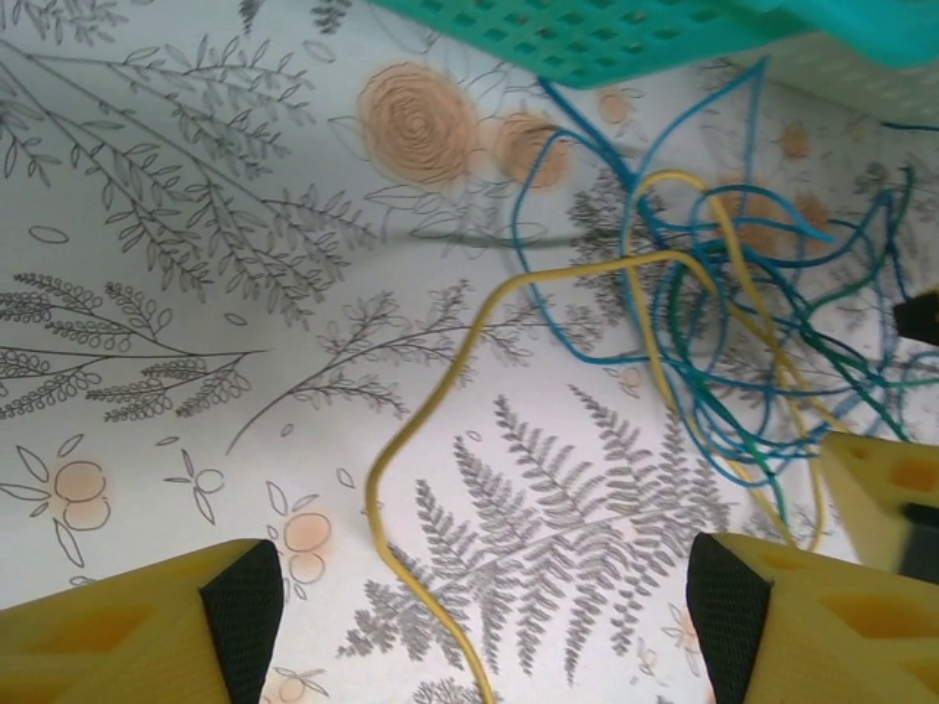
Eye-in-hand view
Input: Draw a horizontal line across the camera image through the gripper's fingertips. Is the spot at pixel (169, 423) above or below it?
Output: Above.
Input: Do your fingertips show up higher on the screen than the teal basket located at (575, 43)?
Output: No.
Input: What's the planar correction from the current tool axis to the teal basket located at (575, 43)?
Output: 2.8 centimetres to the right, 8.1 centimetres up.
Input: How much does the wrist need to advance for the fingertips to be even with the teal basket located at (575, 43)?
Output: Roughly 12.3 centimetres.
